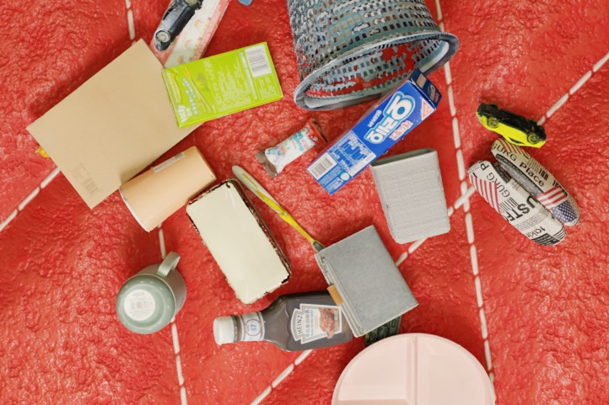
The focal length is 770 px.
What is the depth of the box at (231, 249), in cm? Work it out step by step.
Edge pixels: (208, 189), (271, 292)
Physical size parallel to the image plane ≈ 17.0 cm
Apparent size = sqrt((271 - 208)^2 + (292 - 189)^2) = 121 px
Distance = focal length * physical size / apparent size = 770 * 17.0 / 121 = 108.2 cm
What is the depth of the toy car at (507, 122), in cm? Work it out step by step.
Edge pixels: (476, 113), (545, 140)
Physical size parallel to the image plane ≈ 10.6 cm
Apparent size = sqrt((545 - 476)^2 + (140 - 113)^2) = 74 px
Distance = focal length * physical size / apparent size = 770 * 10.6 / 74 = 110.3 cm
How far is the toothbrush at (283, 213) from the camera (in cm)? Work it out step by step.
Edge pixels: (232, 166), (323, 248)
Physical size parallel to the image plane ≈ 17.7 cm
Apparent size = sqrt((323 - 232)^2 + (248 - 166)^2) = 122 px
Distance = focal length * physical size / apparent size = 770 * 17.7 / 122 = 111.7 cm
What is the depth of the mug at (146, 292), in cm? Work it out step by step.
Edge pixels: (119, 320), (183, 278)
Physical size parallel to the image plane ≈ 10.7 cm
Apparent size = sqrt((183 - 119)^2 + (320 - 278)^2) = 77 px
Distance = focal length * physical size / apparent size = 770 * 10.7 / 77 = 107.0 cm
